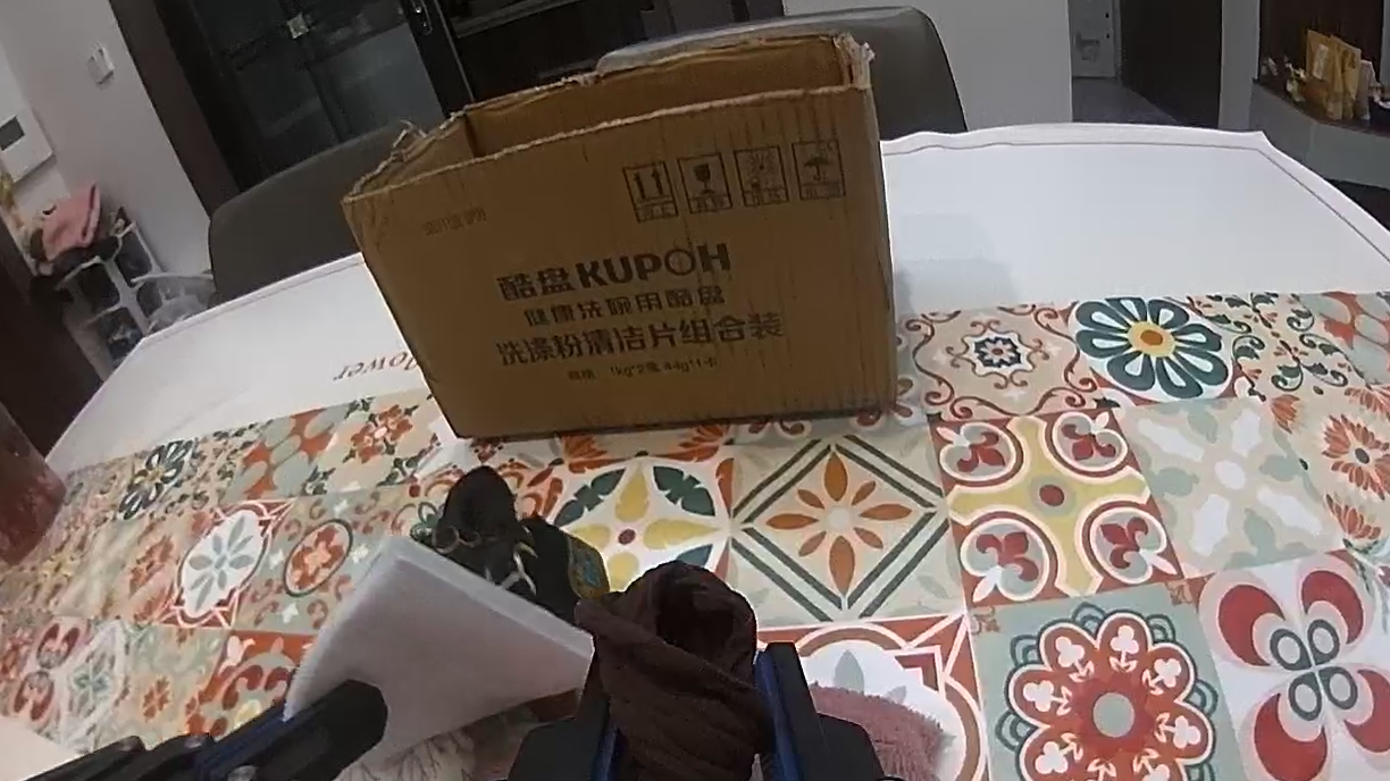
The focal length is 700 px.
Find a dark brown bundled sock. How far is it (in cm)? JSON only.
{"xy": [681, 700], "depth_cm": 10.5}
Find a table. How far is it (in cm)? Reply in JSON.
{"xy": [1032, 221], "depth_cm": 41.1}
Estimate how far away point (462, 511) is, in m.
0.323
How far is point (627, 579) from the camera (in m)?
0.285
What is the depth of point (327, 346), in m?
0.533
